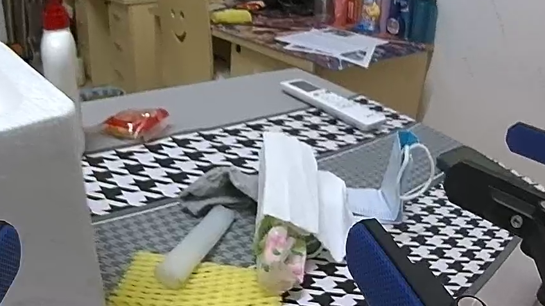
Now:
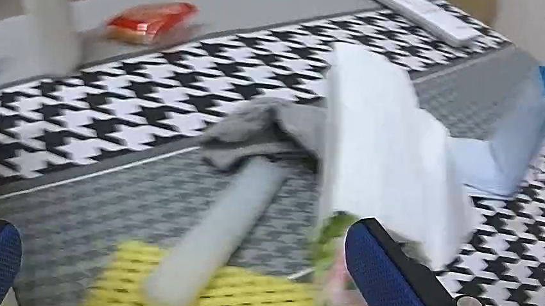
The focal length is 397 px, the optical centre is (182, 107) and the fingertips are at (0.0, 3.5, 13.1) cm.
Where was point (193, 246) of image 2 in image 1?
[181, 251]
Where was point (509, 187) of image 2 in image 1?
[395, 216]
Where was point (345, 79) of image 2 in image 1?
[267, 152]
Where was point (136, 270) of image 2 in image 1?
[147, 265]
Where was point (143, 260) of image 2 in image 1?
[151, 260]
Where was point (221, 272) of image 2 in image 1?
[200, 265]
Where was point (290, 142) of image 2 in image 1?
[238, 195]
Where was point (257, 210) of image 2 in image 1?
[219, 233]
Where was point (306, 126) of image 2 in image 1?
[248, 183]
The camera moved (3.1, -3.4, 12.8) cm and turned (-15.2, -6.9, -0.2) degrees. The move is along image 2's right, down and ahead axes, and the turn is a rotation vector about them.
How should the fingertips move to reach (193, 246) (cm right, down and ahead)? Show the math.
Same point in image 1: (181, 251)
Lens distortion: small
Corrected for the turn = (181, 251) rotated by (15.2, 6.9, 0.2) degrees = (228, 140)
Shift in y = 140 − 246 = -106 px
Pixels from centre = 140 − 107 = 33 px
Depth = (focal length × move down − pixels from centre × move ahead) / shift = (397 × (-3.4) − 33 × 12.8) / (-106) = (-1349.8 − 422.4) / (-106) = -1772.2 / (-106) = 16.7 cm
Right of the camera ≈ 0.5 cm
Down from the camera ≈ 6.1 cm
Offset = (right, down, depth) − fingertips = (0.5, 6.1, 16.7) − (0.0, 3.5, 13.1) = (0.5, 2.6, 3.6) cm
If I closed now, would that point be between the fingertips? no
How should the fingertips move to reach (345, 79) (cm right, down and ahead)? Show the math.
Same point in image 1: (267, 152)
Lens distortion: small
Corrected for the turn = (267, 152) rotated by (15.2, 6.9, 0.2) degrees = (319, 46)
Shift in y = 46 − 79 = -33 px
Pixels from centre = 46 − 107 = -61 px
Depth = (focal length × move down − pixels from centre × move ahead) / shift = (397 × (-3.4) − (-61) × 12.8) / (-33) = (-1349.8 − (-780.8)) / (-33) = -569 / (-33) = 17.2 cm
Right of the camera ≈ 7.5 cm
Down from the camera ≈ -1.3 cm
Offset = (right, down, depth) − fingertips = (7.5, -1.3, 17.2) − (0.0, 3.5, 13.1) = (7.5, -4.8, 4.1) cm
If I closed now, would that point be between the fingertips? no
